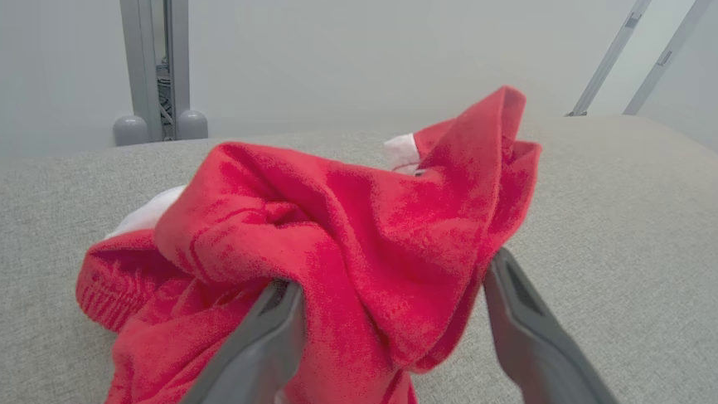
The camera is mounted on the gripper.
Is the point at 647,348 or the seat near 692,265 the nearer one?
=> I'd say the point at 647,348.
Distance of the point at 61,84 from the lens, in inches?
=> Looks like 19.7 in.
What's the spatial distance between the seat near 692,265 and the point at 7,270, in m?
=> My estimate is 0.466 m.
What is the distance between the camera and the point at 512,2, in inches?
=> The point at 512,2 sits about 30.4 in away.
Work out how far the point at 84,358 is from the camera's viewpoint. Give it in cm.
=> About 17.4 cm from the camera.
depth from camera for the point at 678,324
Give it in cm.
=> Looks like 27.8 cm.
